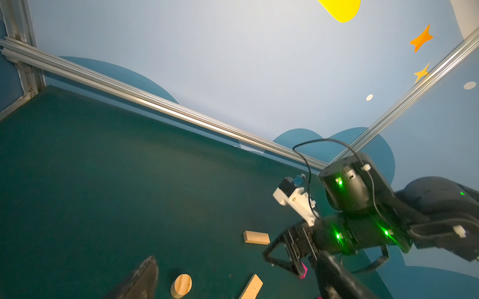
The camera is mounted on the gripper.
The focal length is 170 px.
Input: Current distance from fingertips to the tan notched wooden block located at (257, 238)?
Output: 37.5 cm
Input: Is the fingertip distance to the tan cylinder shorter than 40 cm?
Output: yes
